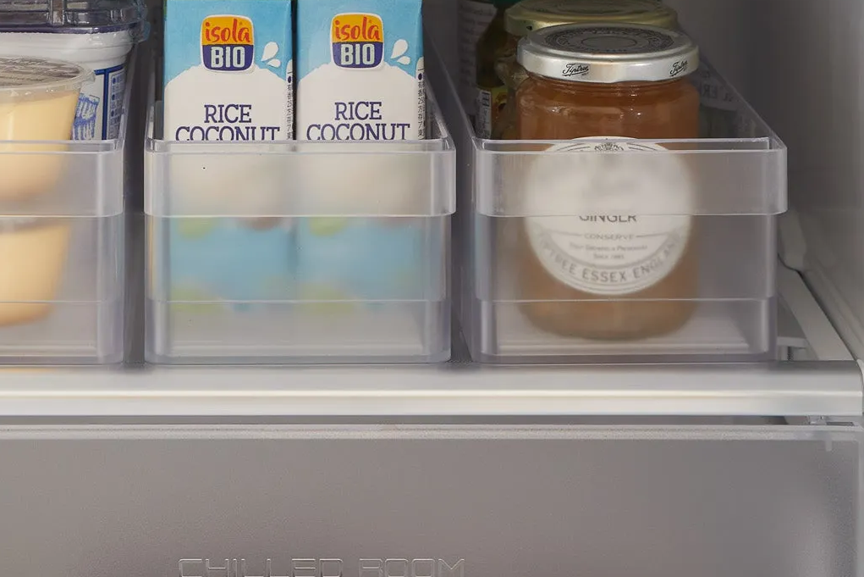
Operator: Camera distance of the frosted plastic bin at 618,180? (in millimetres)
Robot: Approximately 1221 millimetres
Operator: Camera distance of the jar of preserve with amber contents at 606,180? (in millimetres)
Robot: Approximately 1221 millimetres
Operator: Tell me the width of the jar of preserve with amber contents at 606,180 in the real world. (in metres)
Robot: Approximately 0.064 metres
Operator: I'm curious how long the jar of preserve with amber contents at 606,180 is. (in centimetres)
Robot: Approximately 12.0 centimetres
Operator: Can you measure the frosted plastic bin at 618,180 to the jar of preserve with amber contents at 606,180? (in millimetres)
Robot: Approximately 5 millimetres
